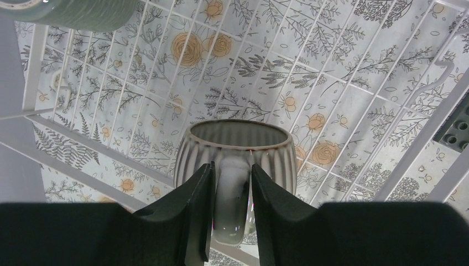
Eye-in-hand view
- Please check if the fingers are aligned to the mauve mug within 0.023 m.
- yes
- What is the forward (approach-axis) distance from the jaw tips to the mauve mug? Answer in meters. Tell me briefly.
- 0.013 m more.
